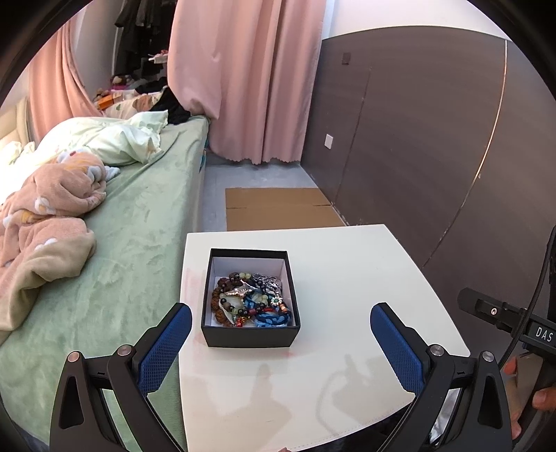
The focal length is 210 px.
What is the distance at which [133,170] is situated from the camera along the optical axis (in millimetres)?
551

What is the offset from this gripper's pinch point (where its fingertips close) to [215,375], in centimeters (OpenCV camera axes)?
(-7.4, 12.1, 7.5)

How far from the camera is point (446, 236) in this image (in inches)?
23.37

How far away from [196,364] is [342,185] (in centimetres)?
124.8

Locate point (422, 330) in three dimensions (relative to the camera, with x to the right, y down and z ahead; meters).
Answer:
(0.235, 0.145, 0.273)

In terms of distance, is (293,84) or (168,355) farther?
(293,84)

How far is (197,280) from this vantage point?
1.001ft

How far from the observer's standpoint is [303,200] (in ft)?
4.59

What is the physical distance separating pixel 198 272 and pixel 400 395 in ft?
1.14

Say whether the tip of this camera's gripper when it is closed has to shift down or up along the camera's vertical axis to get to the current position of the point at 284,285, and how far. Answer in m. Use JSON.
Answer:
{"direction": "down", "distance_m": 0.025}

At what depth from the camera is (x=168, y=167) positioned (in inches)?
23.71

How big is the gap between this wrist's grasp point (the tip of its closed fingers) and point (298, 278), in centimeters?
21.1

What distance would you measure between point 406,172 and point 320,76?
1141 millimetres

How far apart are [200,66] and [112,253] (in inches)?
54.82

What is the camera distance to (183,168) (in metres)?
0.61

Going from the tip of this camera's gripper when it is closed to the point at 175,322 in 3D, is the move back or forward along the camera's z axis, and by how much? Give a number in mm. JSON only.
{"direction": "back", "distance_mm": 45}

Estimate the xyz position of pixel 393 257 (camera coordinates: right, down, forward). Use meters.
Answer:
(0.238, 0.032, 0.400)

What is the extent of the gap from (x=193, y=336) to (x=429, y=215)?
32.67 inches

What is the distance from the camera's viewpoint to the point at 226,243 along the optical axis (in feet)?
1.22

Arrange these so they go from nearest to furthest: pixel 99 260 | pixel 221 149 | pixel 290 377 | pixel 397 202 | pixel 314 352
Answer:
pixel 290 377 → pixel 314 352 → pixel 99 260 → pixel 397 202 → pixel 221 149

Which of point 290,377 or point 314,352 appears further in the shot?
point 314,352

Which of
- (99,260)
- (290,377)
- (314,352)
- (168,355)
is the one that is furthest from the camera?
(99,260)

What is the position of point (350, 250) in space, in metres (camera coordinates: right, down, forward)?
(0.137, 0.017, 0.402)

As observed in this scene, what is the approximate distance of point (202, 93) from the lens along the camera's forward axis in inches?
43.85

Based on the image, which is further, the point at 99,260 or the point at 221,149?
the point at 221,149

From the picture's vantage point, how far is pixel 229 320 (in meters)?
0.24

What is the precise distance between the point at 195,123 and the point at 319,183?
970mm
